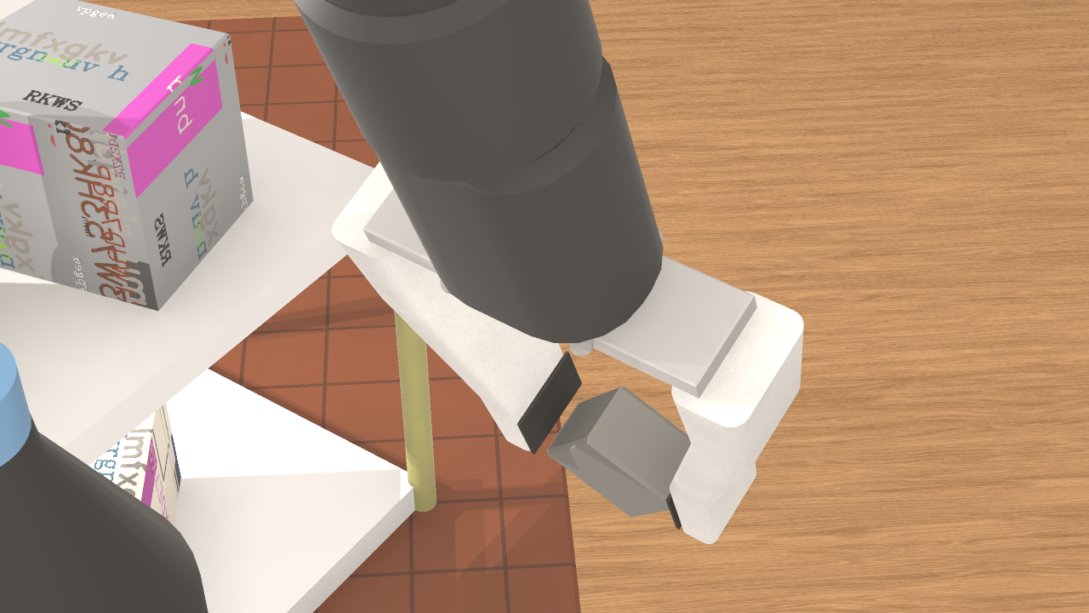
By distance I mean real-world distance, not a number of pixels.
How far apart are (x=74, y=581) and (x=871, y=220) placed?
2.10 metres

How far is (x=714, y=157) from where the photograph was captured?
2.52 m

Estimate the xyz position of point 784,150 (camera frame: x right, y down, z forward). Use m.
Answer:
(0.349, -0.227, 2.531)

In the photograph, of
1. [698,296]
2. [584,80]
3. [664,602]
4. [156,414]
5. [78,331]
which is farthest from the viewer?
[664,602]

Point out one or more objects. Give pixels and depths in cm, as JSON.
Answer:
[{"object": "block", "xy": [622, 450], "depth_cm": 43.9}]

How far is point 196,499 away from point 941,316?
1.65m

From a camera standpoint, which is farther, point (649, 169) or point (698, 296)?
point (649, 169)

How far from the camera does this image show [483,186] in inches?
12.31

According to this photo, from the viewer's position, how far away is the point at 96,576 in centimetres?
39.4

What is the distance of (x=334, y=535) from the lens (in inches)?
28.78

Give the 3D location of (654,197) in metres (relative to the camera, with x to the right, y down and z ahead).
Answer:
(0.155, -0.152, 2.446)

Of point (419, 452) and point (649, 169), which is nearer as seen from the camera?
point (419, 452)

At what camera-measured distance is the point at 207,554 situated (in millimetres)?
723

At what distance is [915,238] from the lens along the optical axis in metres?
2.37

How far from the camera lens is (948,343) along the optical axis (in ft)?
7.26

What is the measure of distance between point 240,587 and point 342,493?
6.4cm

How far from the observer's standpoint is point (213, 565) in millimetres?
719

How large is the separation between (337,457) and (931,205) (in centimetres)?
179.2
